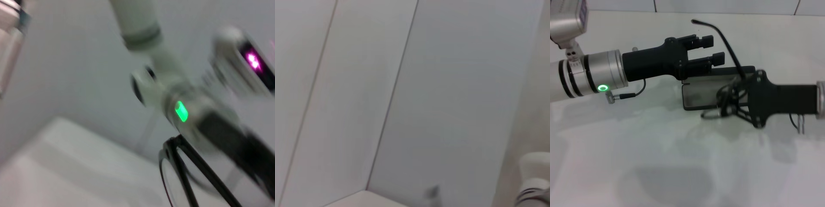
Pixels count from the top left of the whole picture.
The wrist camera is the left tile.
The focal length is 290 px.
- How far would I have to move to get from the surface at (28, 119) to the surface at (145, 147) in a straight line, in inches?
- Close to 13.9 in.
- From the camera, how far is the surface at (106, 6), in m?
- It's roughly 0.801 m from the lens.
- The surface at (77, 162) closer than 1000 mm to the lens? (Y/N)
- Y
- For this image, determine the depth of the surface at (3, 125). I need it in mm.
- Estimated at 875 mm.
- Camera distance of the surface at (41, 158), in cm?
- Depth: 59.4 cm.
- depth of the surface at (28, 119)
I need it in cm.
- It's roughly 87.2 cm from the lens.
